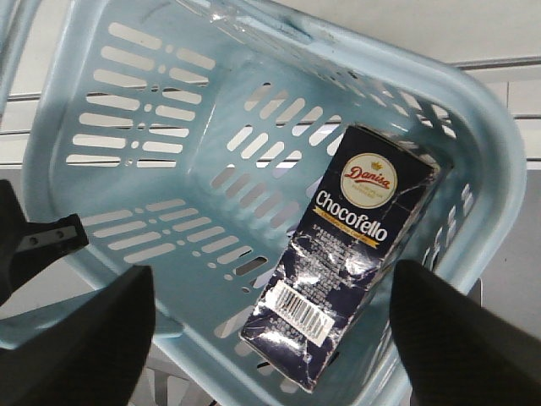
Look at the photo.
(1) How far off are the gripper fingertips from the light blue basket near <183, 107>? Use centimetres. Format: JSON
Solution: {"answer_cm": 28.7}
